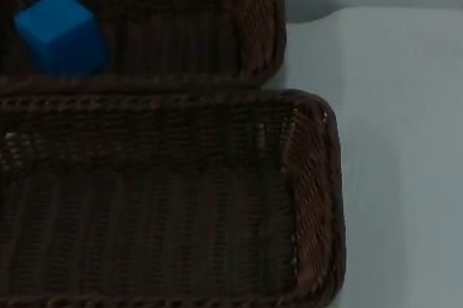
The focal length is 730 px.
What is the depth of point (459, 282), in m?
0.515
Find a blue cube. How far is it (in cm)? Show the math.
Pixel: (59, 32)
Endpoints: (33, 56), (96, 21)
Apparent size = sqrt((96 - 33)^2 + (56 - 21)^2) = 72 px
Real size ≈ 6.0 cm
Depth = focal length * real size / apparent size = 730 * 6.0 / 72 = 60.8 cm
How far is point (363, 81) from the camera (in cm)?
64.3
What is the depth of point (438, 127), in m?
0.605
